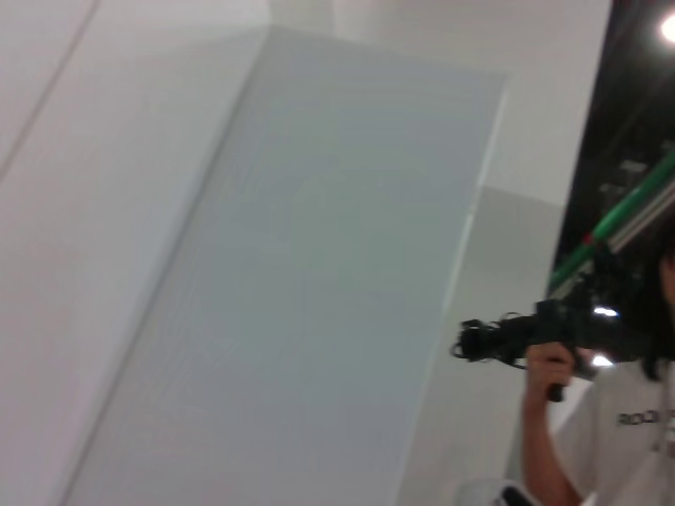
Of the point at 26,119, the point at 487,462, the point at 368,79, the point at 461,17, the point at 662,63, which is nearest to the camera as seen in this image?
the point at 26,119

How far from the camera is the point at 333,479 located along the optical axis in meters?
0.754

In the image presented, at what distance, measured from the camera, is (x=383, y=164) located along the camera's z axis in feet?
2.834

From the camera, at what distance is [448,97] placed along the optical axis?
0.888m

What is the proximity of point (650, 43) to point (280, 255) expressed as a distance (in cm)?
311.7

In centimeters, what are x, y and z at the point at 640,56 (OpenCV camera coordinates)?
(159.4, -102.3, 333.4)

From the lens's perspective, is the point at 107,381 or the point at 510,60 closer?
the point at 107,381

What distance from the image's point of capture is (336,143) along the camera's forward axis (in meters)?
0.876

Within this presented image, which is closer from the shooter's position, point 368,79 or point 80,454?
point 80,454

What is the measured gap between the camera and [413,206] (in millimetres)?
846

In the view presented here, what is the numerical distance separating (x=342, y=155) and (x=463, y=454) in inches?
35.70

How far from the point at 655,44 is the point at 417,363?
3106 millimetres

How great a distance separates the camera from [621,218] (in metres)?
3.284

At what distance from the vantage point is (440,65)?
0.901 meters

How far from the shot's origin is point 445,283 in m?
0.816

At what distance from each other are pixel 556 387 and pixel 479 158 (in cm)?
35.5

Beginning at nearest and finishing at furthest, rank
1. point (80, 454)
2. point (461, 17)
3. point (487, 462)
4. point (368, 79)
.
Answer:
point (80, 454) < point (368, 79) < point (487, 462) < point (461, 17)

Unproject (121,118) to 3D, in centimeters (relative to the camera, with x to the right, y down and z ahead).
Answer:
(-21.0, -13.8, 65.3)

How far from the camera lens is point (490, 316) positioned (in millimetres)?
1576

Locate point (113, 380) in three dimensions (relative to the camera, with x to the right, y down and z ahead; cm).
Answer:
(-25.8, 14.9, 77.0)

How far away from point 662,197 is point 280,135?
2.772 meters

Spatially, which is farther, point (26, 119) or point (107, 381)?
point (107, 381)

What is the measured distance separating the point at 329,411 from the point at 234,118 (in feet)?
1.362
